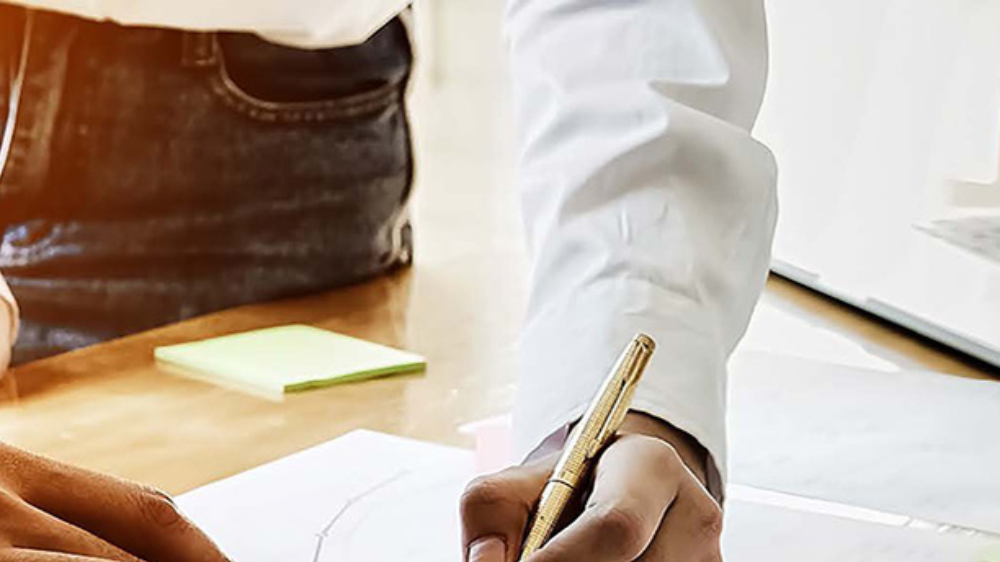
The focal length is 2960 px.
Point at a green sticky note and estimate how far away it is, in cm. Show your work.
Position in the image: (286, 358)
Edges: (156, 358), (424, 361)
Size in the image = sqrt((424 - 156)**2 + (361 - 358)**2) = 268 px
True size ~ 10.7 cm
Distance from the camera = focal length * true size / size in the image = 2960 * 10.7 / 268 = 118.2 cm
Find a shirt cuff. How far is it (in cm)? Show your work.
Position in the image: (598, 347)
Edges: (522, 356), (726, 370)
Size in the image = sqrt((726 - 522)**2 + (370 - 356)**2) = 204 px
True size ~ 6.5 cm
Distance from the camera = focal length * true size / size in the image = 2960 * 6.5 / 204 = 94.3 cm
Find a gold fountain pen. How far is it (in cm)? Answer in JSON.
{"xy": [556, 505], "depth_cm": 83.5}
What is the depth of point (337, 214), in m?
1.332
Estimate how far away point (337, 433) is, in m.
1.081
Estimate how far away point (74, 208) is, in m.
1.269
